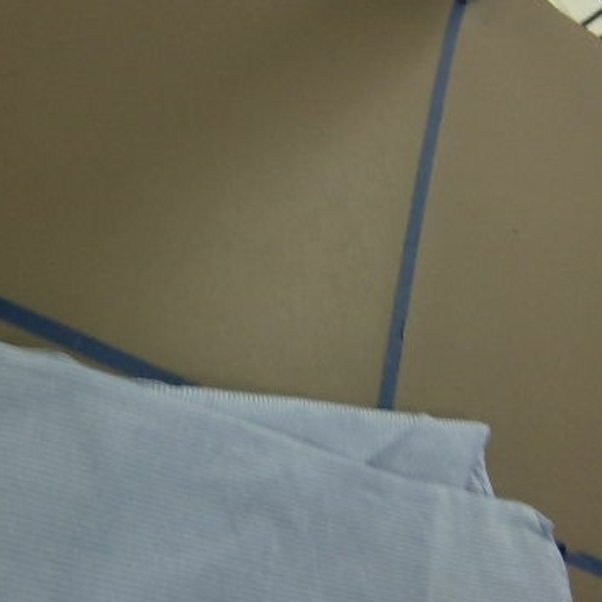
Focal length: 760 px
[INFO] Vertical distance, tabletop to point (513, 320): 0 centimeters
